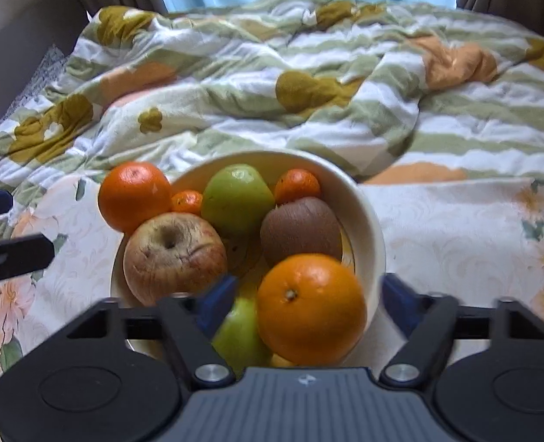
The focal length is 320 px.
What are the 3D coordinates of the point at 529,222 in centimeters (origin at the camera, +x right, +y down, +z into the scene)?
(20.4, 0.4, 20.0)

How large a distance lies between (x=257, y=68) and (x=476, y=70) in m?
0.492

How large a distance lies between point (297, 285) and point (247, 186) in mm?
91

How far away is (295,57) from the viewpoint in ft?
2.415

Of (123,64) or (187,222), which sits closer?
(187,222)

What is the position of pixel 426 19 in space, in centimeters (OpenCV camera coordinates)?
(43.1, -57.7, 71.7)

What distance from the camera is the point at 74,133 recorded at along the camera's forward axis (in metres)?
0.790

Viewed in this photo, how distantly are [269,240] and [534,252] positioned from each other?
0.650ft

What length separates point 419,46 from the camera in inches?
22.86

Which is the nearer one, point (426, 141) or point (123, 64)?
point (426, 141)

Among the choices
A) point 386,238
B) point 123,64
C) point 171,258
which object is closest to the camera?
point 171,258

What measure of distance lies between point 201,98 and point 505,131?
0.613 meters

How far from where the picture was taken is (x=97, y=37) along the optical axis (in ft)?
2.748

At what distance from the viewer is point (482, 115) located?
0.509 metres

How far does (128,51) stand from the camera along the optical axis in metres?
0.801

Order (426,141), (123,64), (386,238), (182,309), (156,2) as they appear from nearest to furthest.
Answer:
1. (182,309)
2. (386,238)
3. (426,141)
4. (123,64)
5. (156,2)

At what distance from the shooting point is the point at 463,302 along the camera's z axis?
18.4cm

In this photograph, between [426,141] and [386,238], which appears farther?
[426,141]

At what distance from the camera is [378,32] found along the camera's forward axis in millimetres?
701

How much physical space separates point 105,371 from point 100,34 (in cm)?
114.5

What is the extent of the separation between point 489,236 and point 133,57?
0.918 metres

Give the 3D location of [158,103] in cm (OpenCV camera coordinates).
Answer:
(-25.8, -25.5, 65.9)

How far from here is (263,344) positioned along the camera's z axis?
0.163 meters
